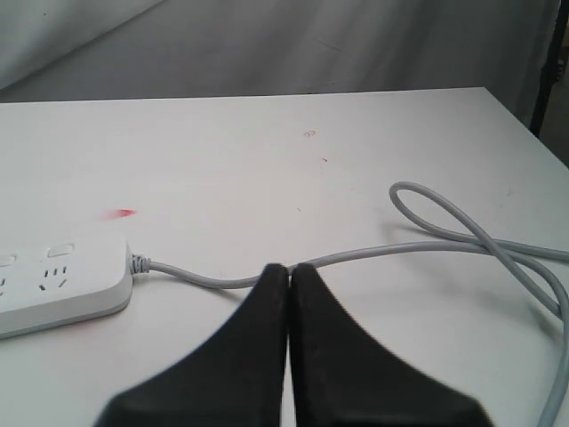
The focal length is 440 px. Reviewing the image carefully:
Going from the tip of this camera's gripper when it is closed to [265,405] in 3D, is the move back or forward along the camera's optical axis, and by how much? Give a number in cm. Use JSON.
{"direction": "back", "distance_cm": 6.7}

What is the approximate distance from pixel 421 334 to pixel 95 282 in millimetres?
241

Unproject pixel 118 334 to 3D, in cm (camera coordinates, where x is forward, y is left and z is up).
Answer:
(32.3, 12.0, -10.3)

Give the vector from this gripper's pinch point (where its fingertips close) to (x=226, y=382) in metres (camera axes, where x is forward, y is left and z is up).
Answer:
(-0.059, 0.009, 0.008)

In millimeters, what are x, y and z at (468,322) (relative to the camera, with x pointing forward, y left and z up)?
(326, -137, -95)

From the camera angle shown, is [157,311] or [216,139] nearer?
[157,311]

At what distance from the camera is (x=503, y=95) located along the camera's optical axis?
1.04m

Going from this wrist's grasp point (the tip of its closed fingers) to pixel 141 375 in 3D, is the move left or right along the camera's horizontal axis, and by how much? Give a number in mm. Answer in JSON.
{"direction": "left", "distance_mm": 96}

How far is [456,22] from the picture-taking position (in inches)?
36.93

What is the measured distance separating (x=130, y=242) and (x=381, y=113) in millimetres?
382

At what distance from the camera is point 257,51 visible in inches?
36.50

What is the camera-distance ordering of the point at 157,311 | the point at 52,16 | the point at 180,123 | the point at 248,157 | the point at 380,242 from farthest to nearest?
the point at 52,16, the point at 180,123, the point at 248,157, the point at 380,242, the point at 157,311

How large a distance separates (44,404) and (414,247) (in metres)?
0.28

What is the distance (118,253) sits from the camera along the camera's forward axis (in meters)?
0.35

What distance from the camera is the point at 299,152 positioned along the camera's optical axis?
0.53 meters

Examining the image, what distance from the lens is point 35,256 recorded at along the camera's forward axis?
1.133ft

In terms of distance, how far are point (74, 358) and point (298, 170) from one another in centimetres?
28.9

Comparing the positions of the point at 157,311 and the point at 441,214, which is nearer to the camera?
the point at 157,311

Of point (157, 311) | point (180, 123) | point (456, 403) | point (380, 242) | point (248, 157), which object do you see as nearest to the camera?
point (456, 403)

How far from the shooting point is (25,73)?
909 mm

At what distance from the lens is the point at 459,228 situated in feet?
1.35

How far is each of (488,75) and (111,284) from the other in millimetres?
966

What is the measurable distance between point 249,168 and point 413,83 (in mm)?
641

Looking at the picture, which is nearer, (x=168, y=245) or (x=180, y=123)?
(x=168, y=245)

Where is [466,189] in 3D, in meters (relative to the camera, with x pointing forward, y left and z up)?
(0.461, -0.191, 0.004)

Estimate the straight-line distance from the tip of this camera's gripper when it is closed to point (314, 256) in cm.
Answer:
26.7

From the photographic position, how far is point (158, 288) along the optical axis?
359 mm
